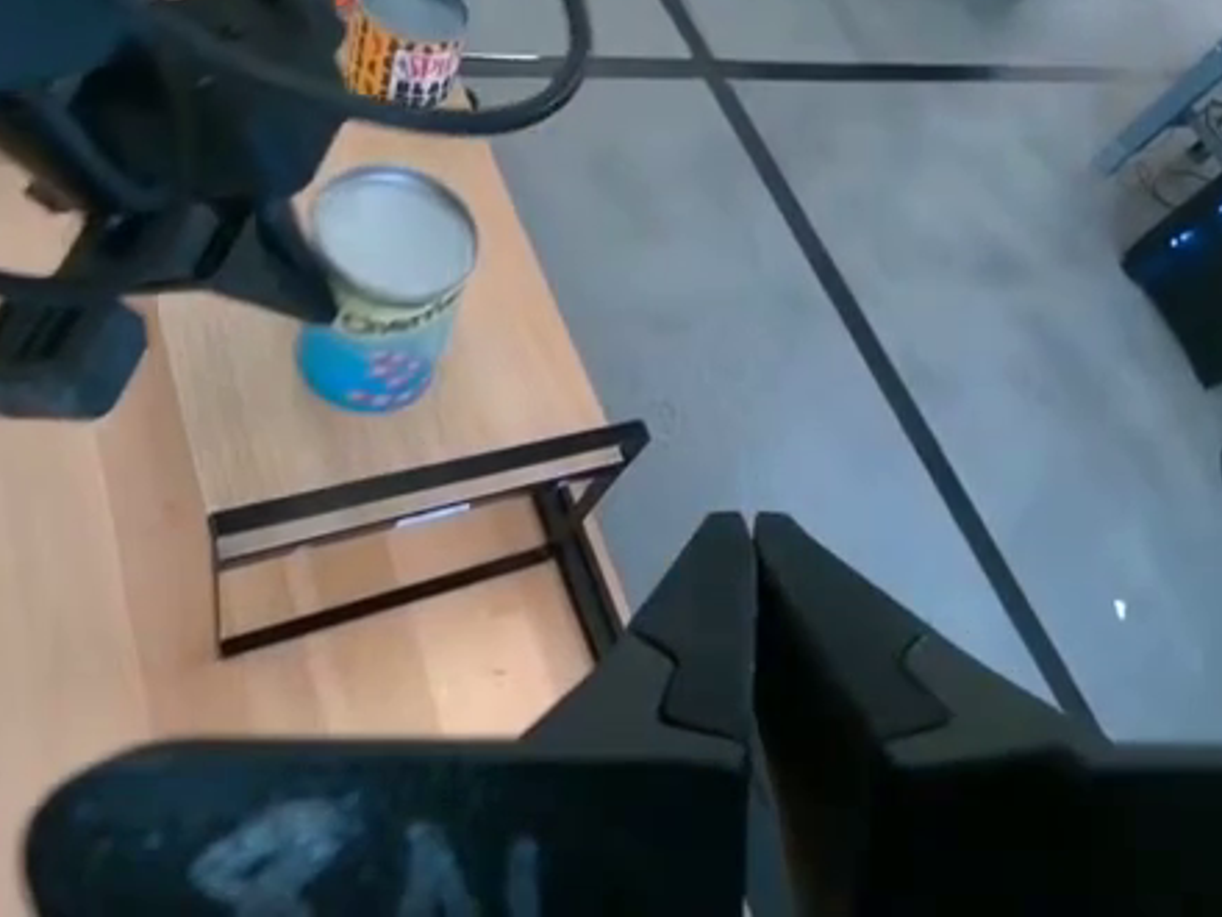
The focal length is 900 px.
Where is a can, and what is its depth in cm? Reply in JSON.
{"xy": [390, 220], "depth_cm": 36.4}
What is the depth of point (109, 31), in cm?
18.8
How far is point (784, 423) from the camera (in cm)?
187.2
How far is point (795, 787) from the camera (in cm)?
7.9
